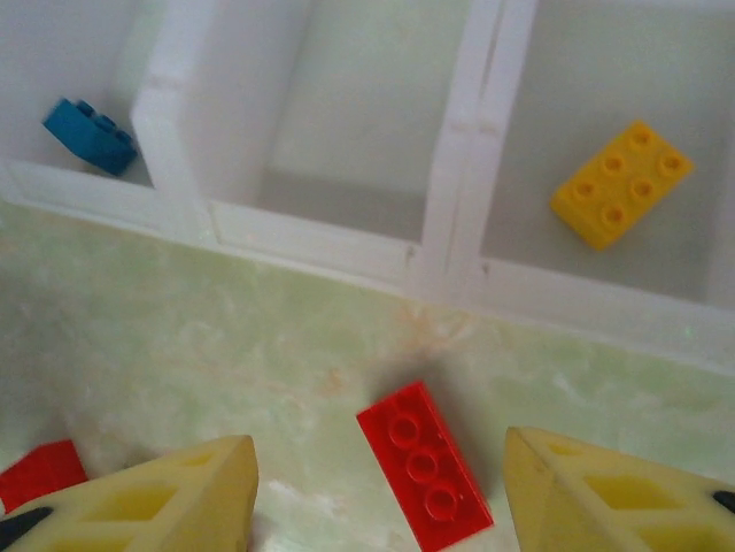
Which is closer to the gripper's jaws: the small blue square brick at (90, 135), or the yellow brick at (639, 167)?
yellow brick
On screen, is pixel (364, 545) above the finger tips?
no
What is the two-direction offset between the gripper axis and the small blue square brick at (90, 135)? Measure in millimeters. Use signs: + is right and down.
[-150, -42]
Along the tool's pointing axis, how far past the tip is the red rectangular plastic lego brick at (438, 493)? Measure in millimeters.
62
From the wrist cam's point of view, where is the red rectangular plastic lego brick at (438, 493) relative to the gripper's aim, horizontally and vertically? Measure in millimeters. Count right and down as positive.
[+26, +88]
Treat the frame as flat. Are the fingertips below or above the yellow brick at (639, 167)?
below
